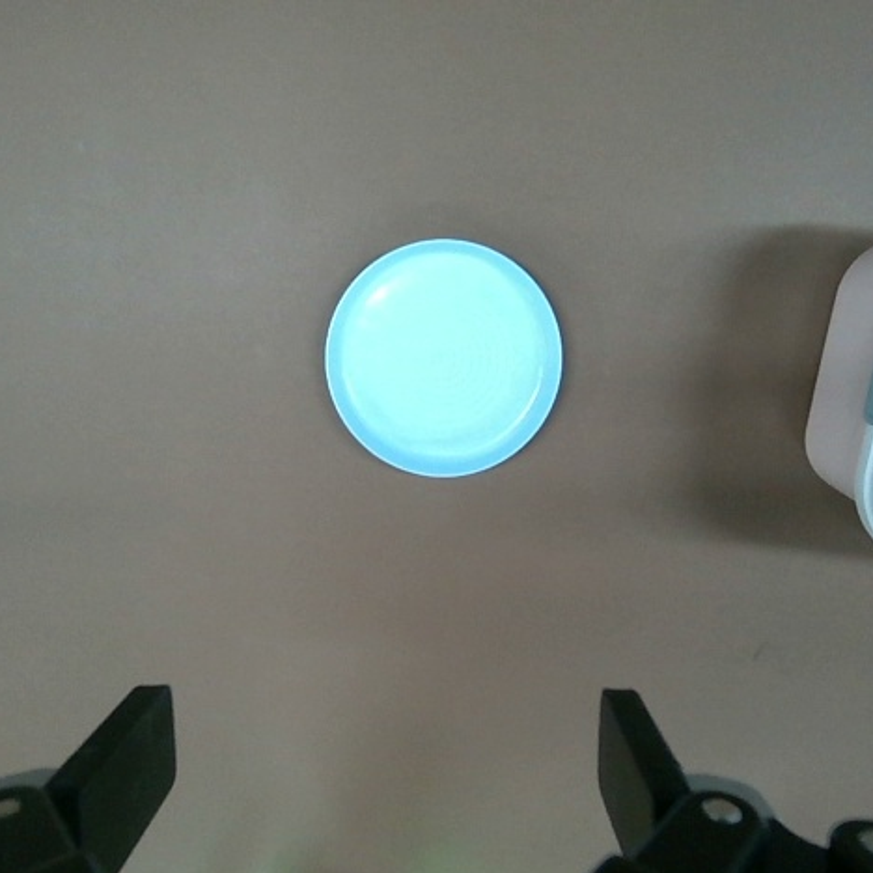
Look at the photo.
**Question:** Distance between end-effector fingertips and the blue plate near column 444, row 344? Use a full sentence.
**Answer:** Measured at the fingertips, my distance to the blue plate is 17 inches.

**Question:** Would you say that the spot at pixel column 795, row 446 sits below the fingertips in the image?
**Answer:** No.

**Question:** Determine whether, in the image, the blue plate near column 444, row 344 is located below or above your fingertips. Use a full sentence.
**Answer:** The blue plate near column 444, row 344 appears above the fingertips in the image.

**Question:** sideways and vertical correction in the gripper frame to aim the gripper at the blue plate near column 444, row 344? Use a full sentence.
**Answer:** The sideways and vertical offset from the gripper's axis to the blue plate near column 444, row 344 is 1 inch right and 4 inches up.

